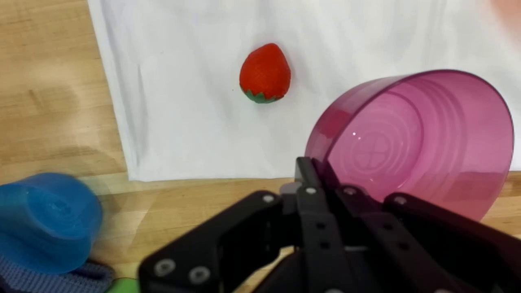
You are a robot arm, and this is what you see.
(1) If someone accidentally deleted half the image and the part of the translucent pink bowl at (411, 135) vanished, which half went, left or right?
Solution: right
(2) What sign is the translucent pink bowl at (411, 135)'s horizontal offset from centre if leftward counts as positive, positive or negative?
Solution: negative
